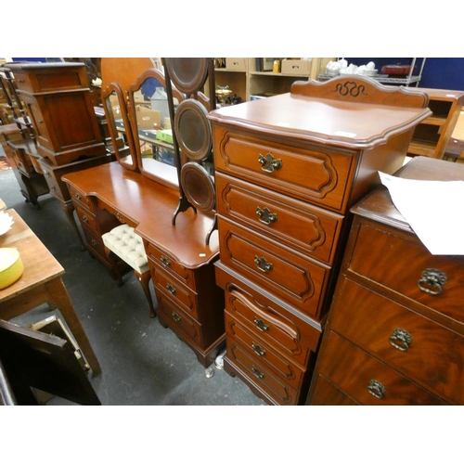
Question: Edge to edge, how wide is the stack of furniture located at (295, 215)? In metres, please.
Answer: Approximately 0.476 metres

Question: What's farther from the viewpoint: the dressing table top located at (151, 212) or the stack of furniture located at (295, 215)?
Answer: The dressing table top

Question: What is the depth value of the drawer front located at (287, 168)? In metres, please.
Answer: Approximately 1.076 metres

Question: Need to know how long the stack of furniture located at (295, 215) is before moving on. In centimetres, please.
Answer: Approximately 110.3 centimetres

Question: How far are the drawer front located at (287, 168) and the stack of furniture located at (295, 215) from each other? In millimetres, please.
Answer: Approximately 158 millimetres

